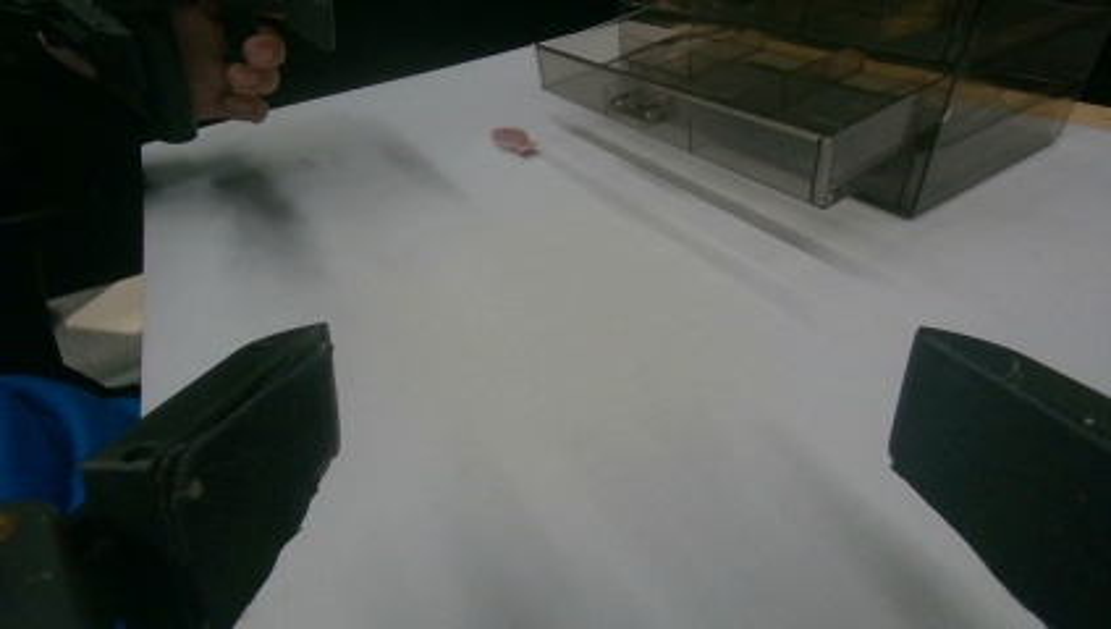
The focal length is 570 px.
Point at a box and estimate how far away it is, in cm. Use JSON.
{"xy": [897, 127], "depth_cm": 23.8}
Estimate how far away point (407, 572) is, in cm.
16.5
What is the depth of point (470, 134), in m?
0.42
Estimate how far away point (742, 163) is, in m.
0.26
